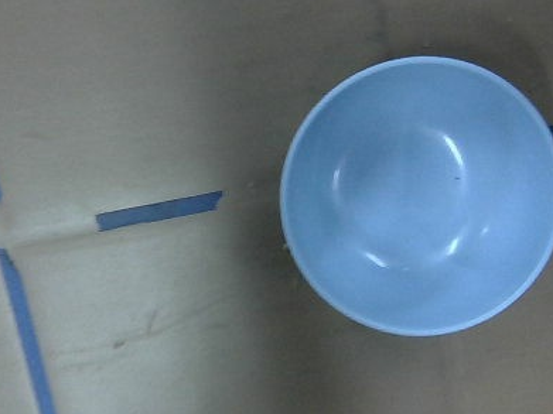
### Depth reading at point (491, 298)? Report lengths in centimetres.
33.1

### Please determine how far apart the blue bowl @ (423, 195) and point (491, 298) are. Report lengths in centimetres.
6.7

### Find the depth of point (362, 40). Report lengths in centimetres.
35.9

### Give me the range from the camera to the blue bowl @ (423, 195). Report lengths in centimetres.
36.4

